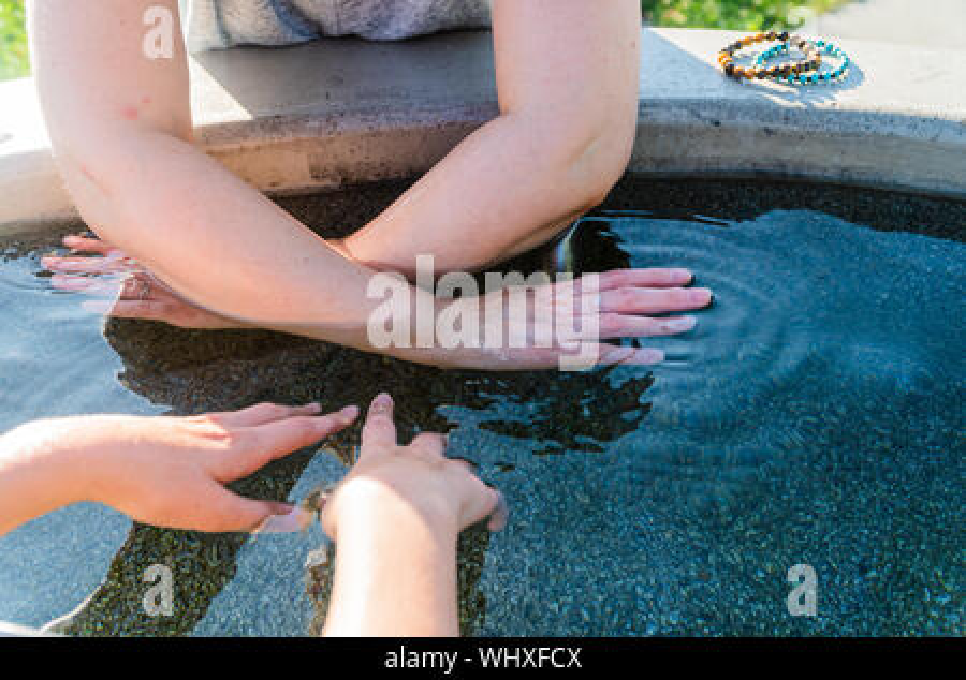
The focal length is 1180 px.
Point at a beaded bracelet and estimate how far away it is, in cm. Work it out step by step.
Pixel: (769, 71)
Endpoints: (718, 58), (821, 54)
Size in pixels = √((821 − 718)² + (58 − 54)²) = 103 px
Real size ≈ 7.3 cm
Depth = focal length × real size ÷ size in pixels = 1180 × 7.3 ÷ 103 = 83.6 cm
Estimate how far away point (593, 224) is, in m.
0.790
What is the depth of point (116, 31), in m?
0.659
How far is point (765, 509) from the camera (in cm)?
61.0
